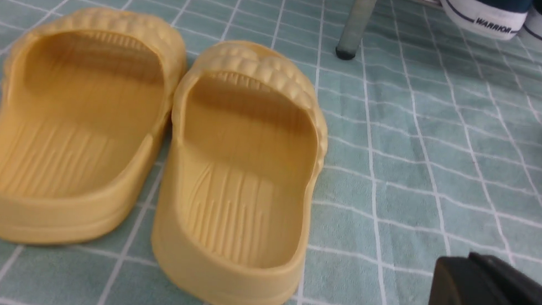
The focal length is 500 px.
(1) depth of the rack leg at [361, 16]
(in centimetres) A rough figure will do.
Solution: roughly 49cm
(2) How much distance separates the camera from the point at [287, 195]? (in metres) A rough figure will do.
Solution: roughly 0.30m
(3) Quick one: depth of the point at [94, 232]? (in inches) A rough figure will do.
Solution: roughly 10in
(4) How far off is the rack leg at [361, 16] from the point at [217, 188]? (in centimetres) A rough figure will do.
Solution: roughly 27cm
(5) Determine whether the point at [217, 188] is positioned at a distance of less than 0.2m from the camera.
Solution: no
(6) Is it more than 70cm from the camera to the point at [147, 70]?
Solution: no
